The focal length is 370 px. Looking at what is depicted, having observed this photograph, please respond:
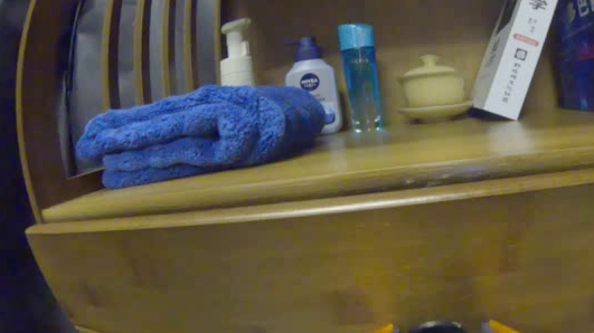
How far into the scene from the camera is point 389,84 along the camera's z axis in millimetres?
468

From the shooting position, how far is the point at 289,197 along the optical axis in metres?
0.15

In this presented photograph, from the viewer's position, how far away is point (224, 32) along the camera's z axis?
448mm

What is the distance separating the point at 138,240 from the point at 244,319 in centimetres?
7.1

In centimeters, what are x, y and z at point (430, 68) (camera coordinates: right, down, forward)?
(13.3, -12.2, 35.8)

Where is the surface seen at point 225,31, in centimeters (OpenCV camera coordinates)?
(-10.8, -19.5, 44.5)

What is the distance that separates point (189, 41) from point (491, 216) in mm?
442

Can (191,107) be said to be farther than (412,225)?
Yes

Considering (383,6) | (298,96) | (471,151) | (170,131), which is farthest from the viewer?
(383,6)

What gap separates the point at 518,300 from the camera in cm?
11.9

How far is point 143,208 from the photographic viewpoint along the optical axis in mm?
186

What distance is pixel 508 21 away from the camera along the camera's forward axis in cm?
29.7

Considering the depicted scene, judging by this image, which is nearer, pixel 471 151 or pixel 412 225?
pixel 412 225

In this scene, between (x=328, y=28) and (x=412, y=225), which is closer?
(x=412, y=225)

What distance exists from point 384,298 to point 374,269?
0.051ft

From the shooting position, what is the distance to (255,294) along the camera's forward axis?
0.522ft

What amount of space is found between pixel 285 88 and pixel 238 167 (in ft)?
0.34

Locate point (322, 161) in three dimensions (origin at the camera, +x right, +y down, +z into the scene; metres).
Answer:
(0.014, -0.003, 0.199)

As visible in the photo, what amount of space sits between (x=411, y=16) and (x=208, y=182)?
0.40 metres

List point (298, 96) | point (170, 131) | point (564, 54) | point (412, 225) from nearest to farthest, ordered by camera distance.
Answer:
point (412, 225) < point (170, 131) < point (298, 96) < point (564, 54)

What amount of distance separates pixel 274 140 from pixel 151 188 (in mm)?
90

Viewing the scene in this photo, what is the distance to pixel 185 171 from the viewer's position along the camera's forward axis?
9.57 inches

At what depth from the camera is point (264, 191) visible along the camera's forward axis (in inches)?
6.24
